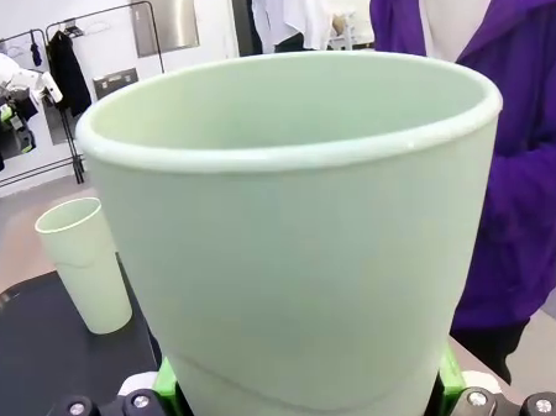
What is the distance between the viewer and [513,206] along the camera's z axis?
537 millimetres

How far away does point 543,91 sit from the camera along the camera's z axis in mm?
515

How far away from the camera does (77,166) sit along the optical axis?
3831 mm

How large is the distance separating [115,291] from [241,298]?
510 mm

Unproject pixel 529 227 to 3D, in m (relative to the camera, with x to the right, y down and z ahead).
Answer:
(0.355, 0.028, 0.566)

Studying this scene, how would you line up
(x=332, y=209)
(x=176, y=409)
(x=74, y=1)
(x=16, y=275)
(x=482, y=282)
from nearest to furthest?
1. (x=332, y=209)
2. (x=176, y=409)
3. (x=482, y=282)
4. (x=16, y=275)
5. (x=74, y=1)

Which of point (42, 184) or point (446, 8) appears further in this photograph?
point (42, 184)

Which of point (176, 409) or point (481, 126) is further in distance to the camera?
point (176, 409)

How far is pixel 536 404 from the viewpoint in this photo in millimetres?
84

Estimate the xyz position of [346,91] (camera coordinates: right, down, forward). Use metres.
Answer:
(0.018, -0.031, 0.115)

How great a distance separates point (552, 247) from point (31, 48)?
4.097m

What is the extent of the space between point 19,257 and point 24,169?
3.560m

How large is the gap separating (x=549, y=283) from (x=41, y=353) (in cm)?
78.3

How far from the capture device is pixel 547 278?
64.8 cm

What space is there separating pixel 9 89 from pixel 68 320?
650mm

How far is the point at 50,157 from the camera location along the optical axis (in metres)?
3.846

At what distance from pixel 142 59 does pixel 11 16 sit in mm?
1341

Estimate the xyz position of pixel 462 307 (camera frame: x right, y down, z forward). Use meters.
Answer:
(0.301, 0.165, 0.679)

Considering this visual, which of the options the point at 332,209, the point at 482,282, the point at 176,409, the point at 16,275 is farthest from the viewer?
the point at 16,275

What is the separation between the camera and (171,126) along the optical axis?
0.110 metres

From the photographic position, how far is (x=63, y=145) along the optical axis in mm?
3872

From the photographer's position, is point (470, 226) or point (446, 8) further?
point (446, 8)

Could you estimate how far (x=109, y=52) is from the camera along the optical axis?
3.766 m
